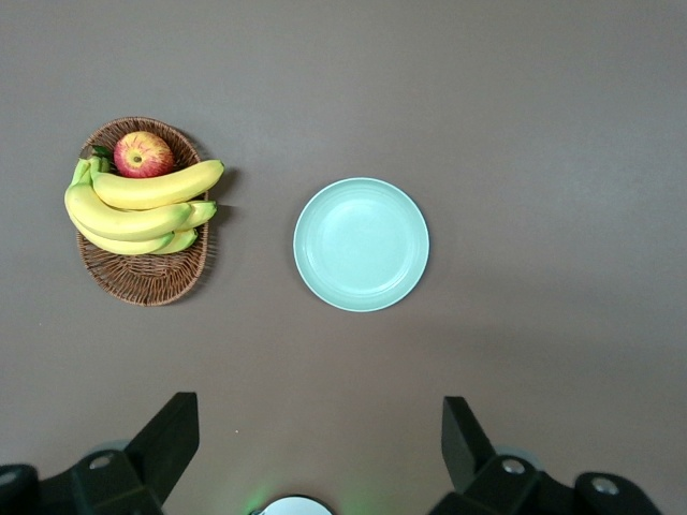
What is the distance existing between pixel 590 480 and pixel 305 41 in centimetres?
63.0

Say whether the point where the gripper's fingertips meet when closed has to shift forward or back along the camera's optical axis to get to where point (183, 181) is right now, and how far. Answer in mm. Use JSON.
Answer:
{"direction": "forward", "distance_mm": 399}

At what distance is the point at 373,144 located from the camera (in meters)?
0.612

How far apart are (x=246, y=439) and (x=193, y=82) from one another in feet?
1.893

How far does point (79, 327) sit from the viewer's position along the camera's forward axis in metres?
0.688

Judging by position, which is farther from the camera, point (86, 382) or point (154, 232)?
point (86, 382)

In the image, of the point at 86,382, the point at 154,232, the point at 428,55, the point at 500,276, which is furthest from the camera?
the point at 86,382

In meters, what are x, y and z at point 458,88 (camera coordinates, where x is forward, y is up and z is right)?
(0.593, 0.249, 0.160)

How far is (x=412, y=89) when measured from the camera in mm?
597

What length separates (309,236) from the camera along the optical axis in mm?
628

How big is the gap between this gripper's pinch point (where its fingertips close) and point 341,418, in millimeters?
555

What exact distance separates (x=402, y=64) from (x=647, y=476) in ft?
2.450

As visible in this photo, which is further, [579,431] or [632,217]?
[579,431]

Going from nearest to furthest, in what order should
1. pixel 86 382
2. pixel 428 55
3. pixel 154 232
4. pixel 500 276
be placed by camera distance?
pixel 154 232 → pixel 428 55 → pixel 500 276 → pixel 86 382

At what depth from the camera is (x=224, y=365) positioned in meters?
0.682

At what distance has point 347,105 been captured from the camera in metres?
0.606

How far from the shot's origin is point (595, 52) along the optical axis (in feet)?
1.883

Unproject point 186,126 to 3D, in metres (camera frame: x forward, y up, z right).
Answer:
(0.624, 0.205, -0.242)

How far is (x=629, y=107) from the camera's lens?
0.582m

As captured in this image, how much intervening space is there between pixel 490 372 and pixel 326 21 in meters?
0.580

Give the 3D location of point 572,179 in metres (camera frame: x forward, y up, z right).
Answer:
(0.602, 0.120, 0.329)

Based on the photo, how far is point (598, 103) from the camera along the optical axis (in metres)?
0.584

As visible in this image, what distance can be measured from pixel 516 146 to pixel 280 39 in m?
0.375

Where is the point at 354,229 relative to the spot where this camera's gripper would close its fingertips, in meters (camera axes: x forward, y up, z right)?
(0.465, 0.112, 0.022)

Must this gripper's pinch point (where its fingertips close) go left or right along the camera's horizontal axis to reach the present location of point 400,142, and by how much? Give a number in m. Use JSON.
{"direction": "right", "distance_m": 0.090}

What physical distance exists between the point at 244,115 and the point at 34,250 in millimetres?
411
